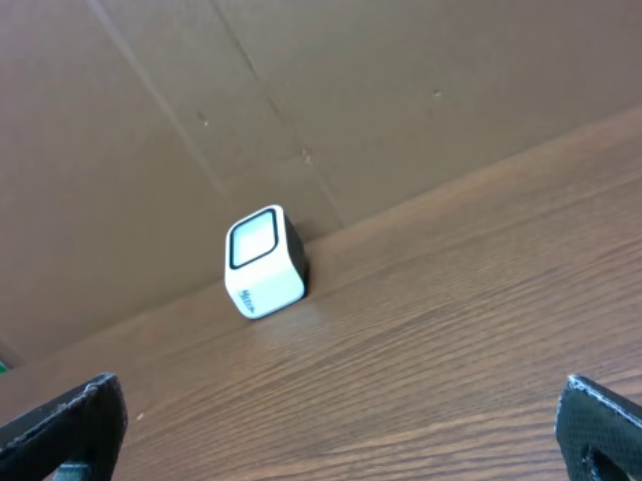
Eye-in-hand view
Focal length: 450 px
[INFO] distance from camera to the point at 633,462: 7.0 centimetres.
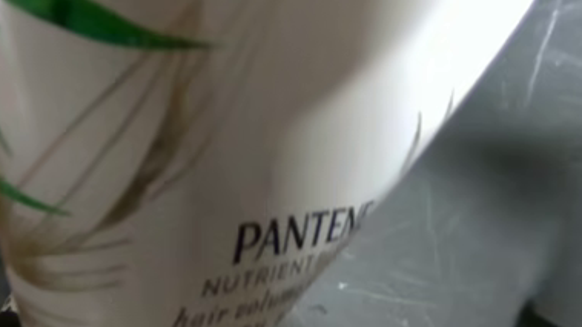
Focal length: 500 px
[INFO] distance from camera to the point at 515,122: 8.3 centimetres.
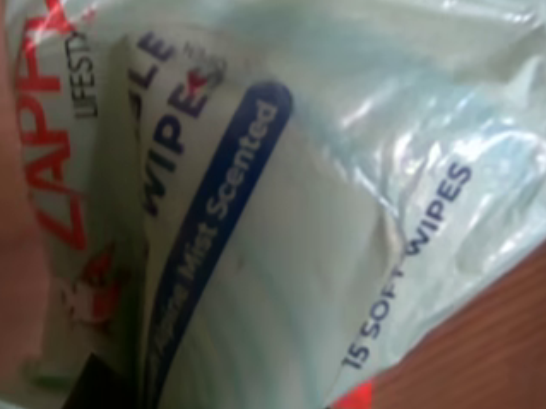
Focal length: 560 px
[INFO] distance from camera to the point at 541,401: 41.5 centimetres.
